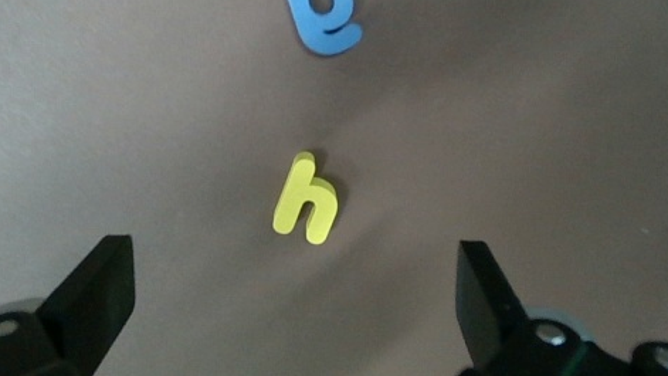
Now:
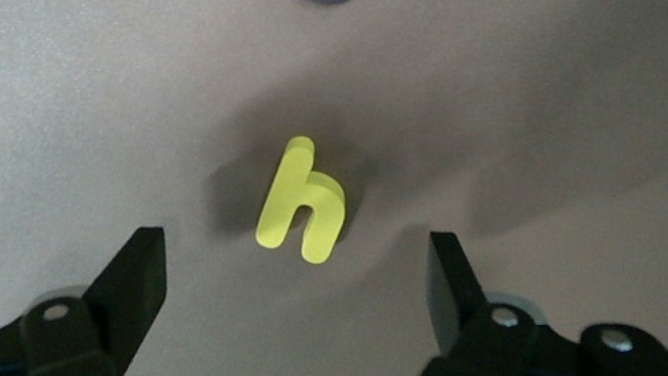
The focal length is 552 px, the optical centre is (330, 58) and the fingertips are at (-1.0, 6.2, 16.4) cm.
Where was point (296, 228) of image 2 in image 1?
[302, 218]
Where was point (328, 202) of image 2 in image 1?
[326, 198]
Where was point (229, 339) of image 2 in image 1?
[248, 308]
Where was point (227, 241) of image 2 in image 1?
[249, 231]
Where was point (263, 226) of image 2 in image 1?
[278, 217]
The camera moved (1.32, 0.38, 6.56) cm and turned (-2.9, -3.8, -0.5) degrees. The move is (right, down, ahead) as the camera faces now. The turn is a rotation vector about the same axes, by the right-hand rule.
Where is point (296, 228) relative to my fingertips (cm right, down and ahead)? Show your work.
In image 1: (302, 218)
Lens distortion: small
Corrected for the turn = (302, 218) rotated by (2.9, 3.8, 0.5) degrees = (338, 188)
Parallax in x = 338 - 296 = 42 px
Pixels from centre = 338 - 330 = 8 px
Depth = (focal length * move right - pixels from centre * move ahead) / parallax = (552 * 1.32 - 8 * 6.56) / 42 = (728.64 - 52.48) / 42 = 676.16 / 42 = 16.1 cm
Right of the camera = (x - centre x) * depth / focal length = (296 - 330) * 16.1 / 552 = -1.0 cm
Down from the camera = (y - centre y) * depth / focal length = (228 - 58) * 16.1 / 552 = 5.0 cm
Offset = (right, down, depth) - fingertips = (-1.0, 5.0, 16.1) - (-1.0, 6.2, 16.4) = (0.0, -1.2, -0.3) cm
Would the fingertips close on that exact spot? maybe
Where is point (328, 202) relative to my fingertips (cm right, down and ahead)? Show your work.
In image 1: (326, 198)
Lens distortion: small
Corrected for the turn = (326, 198) rotated by (2.9, 3.8, 0.5) degrees = (361, 169)
Parallax in x = 361 - 328 = 33 px
Pixels from centre = 361 - 330 = 31 px
Depth = (focal length * move right - pixels from centre * move ahead) / parallax = (552 * 1.32 - 31 * 6.56) / 33 = (728.64 - 203.36) / 33 = 525.28 / 33 = 15.9 cm
Right of the camera = (x - centre x) * depth / focal length = (328 - 330) * 15.9 / 552 = -0.1 cm
Down from the camera = (y - centre y) * depth / focal length = (202 - 58) * 15.9 / 552 = 4.1 cm
Offset = (right, down, depth) - fingertips = (-0.1, 4.1, 15.9) - (-1.0, 6.2, 16.4) = (0.9, -2.1, -0.5) cm
Would the fingertips close on that exact spot? no
